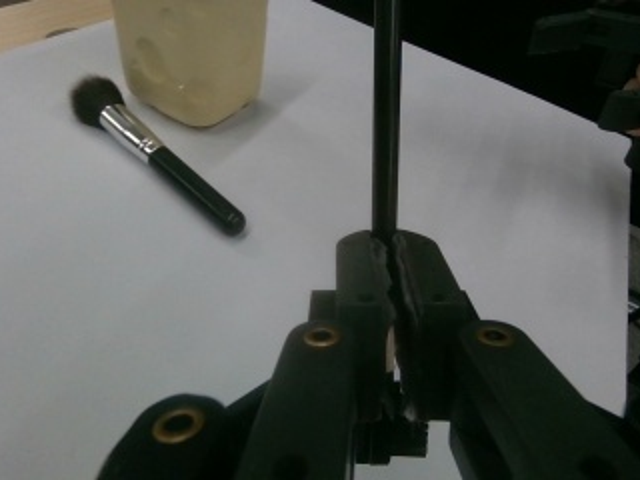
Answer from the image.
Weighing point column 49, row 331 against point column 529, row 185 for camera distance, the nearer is point column 49, row 331.
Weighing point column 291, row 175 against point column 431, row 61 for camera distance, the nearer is point column 291, row 175.
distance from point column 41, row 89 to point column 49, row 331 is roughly twenty-one centimetres
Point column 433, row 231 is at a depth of thirty-one centimetres.
